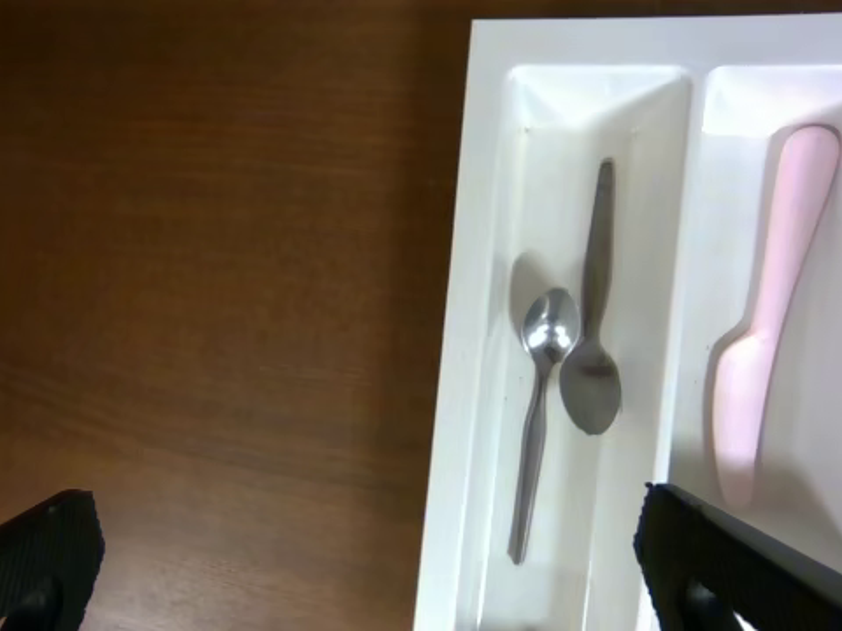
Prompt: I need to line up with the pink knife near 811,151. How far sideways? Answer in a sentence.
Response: The side-to-side move that centers the gripper on the pink knife near 811,151 is 7.7 in to the right.

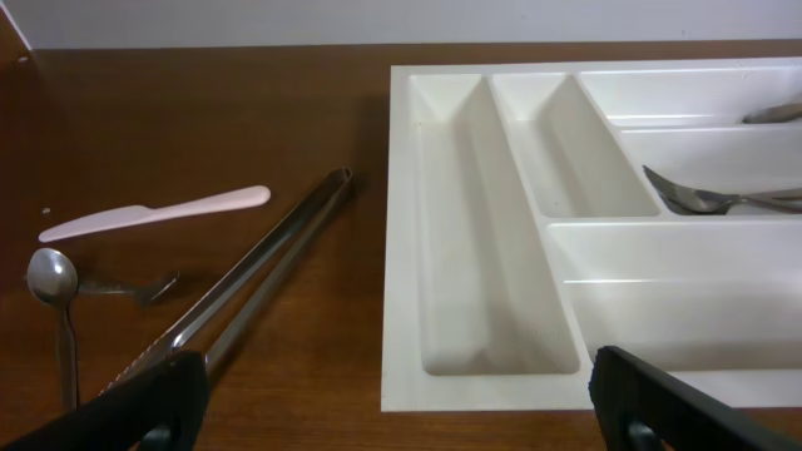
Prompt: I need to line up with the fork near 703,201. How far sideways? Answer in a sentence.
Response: The side-to-side move that centers the gripper on the fork near 703,201 is 9.5 in to the right.

